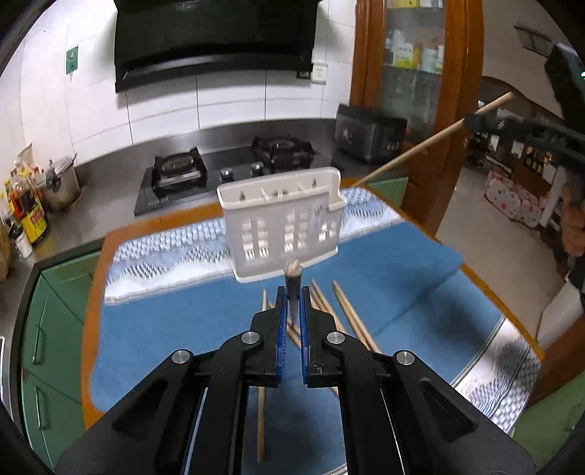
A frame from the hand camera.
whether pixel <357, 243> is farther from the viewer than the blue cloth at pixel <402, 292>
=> yep
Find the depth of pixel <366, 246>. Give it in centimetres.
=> approx. 43.2 centimetres
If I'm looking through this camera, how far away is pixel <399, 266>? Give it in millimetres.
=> approx. 387 millimetres
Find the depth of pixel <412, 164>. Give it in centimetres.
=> approx. 93.1 centimetres
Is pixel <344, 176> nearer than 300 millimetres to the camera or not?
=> nope
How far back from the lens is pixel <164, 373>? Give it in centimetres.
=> approx. 5.4 centimetres
